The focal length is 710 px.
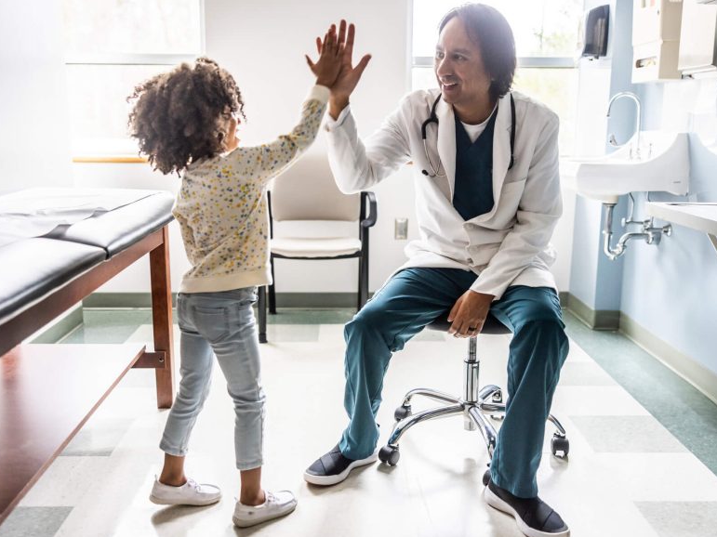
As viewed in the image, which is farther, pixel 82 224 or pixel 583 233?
pixel 583 233

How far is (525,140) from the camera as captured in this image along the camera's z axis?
1.80 m

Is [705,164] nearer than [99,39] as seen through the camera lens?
Yes

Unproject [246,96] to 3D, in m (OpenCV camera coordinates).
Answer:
(-0.55, -0.85, 3.49)

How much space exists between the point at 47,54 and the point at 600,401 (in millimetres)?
2650

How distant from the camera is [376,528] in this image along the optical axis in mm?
1602

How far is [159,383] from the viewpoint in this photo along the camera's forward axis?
7.37ft

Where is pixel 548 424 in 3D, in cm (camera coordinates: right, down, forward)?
(58, 48, 217)

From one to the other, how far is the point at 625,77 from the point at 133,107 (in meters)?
2.33

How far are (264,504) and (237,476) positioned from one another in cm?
24

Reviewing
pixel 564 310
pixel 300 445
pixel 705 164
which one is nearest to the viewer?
pixel 300 445

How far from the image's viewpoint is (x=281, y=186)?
3.34 metres

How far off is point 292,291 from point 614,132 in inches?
68.0

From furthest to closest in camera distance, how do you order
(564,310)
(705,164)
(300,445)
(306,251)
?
(564,310), (306,251), (705,164), (300,445)

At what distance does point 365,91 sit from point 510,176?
1841 millimetres

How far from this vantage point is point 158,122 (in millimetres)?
1407

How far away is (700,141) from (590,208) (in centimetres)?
86

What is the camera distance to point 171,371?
2274mm

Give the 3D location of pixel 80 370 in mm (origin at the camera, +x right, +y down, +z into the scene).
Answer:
(-741, 271, 1874)

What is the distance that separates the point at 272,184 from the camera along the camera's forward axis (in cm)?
334

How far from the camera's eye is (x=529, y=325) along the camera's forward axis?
5.24 ft

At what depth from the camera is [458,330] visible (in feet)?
5.61

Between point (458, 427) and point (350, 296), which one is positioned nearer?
point (458, 427)
